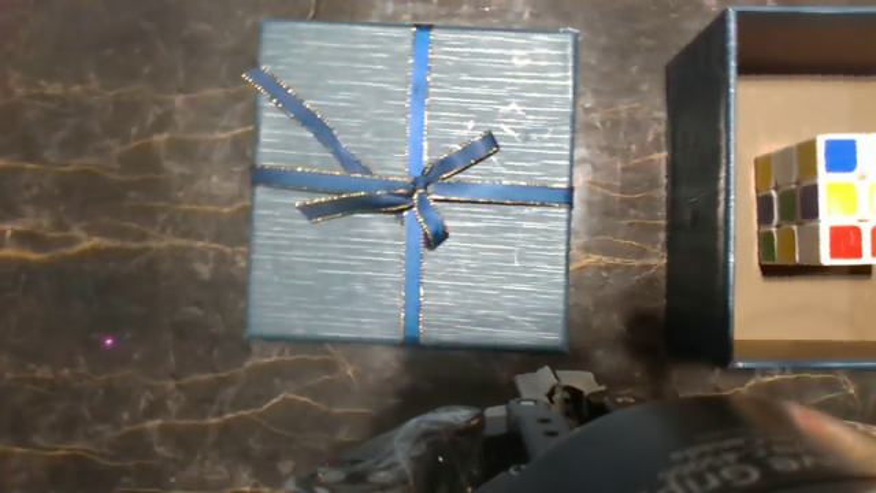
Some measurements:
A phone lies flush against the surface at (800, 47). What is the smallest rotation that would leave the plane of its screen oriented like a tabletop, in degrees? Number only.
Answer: 82
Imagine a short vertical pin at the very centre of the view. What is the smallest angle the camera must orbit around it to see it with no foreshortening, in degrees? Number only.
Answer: 89
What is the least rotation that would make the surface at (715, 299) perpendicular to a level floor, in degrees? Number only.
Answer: 2
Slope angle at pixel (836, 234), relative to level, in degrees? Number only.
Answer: 21
